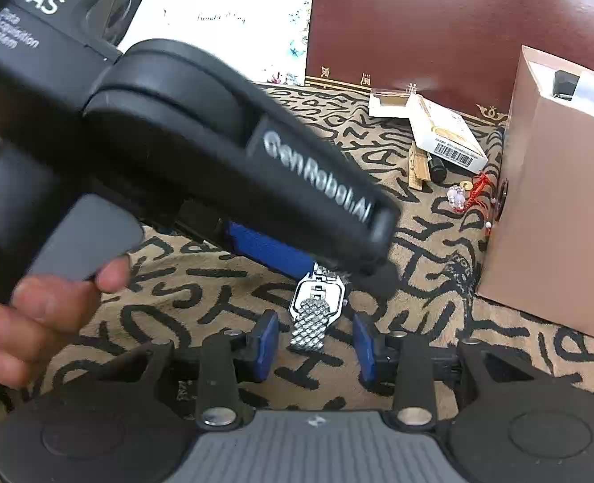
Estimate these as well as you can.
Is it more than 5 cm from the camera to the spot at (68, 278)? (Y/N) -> Y
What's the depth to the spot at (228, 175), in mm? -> ~66 mm
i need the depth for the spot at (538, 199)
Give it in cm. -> ~12 cm
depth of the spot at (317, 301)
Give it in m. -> ~0.16 m
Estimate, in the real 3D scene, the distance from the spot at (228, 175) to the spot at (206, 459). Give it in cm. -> ~5 cm
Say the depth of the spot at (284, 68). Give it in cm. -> ~53 cm
